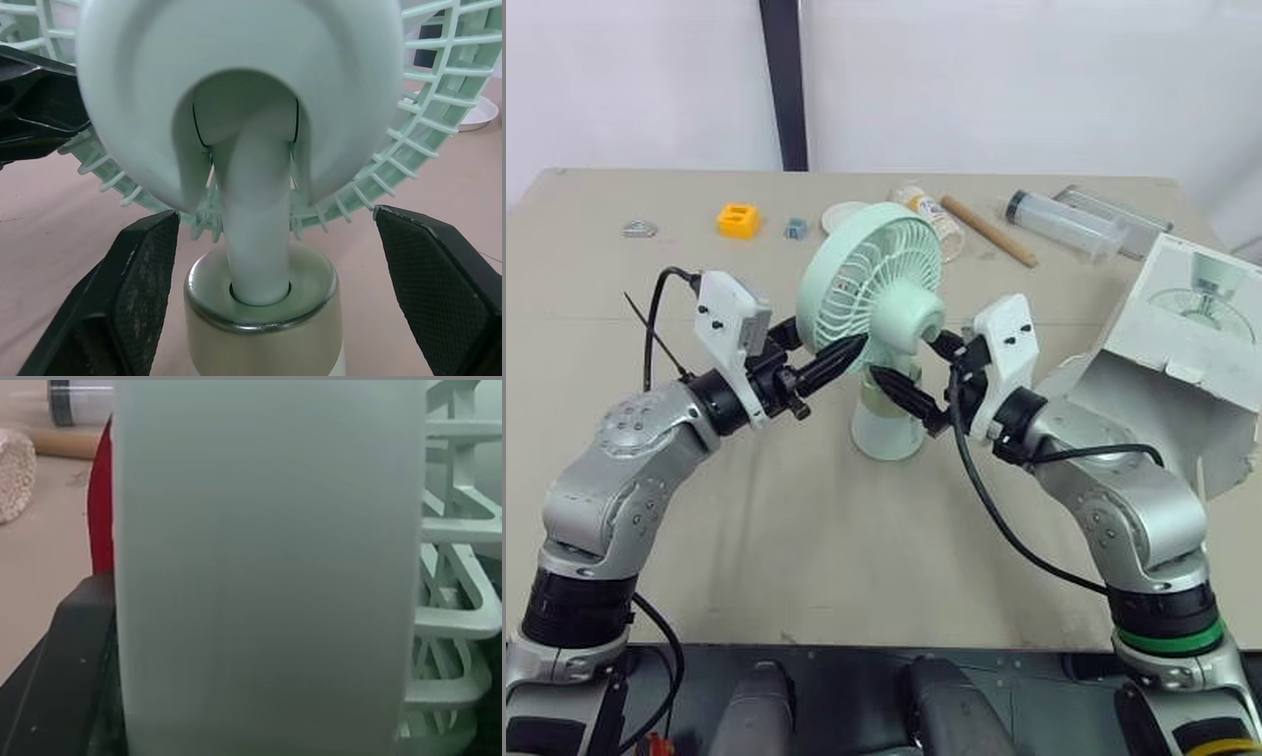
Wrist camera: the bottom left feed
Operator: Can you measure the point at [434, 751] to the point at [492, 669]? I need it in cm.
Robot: 1.1 cm
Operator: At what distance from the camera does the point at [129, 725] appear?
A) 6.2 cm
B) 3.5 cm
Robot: A
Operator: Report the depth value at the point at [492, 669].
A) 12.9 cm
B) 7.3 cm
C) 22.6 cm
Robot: B
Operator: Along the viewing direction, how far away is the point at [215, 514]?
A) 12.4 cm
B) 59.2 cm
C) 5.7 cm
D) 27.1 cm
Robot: C
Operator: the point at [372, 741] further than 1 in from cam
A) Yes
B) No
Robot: A
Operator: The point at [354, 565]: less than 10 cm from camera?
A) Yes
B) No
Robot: A
